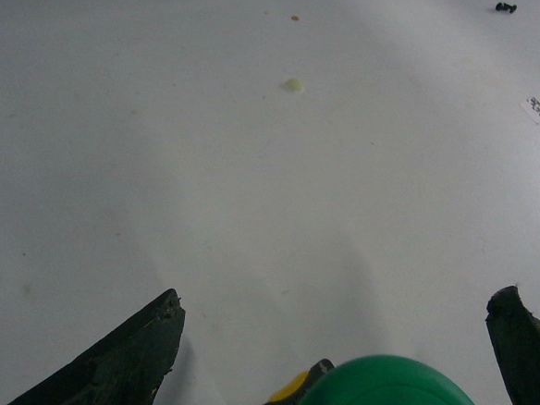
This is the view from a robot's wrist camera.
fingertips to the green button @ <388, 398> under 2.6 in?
Yes.
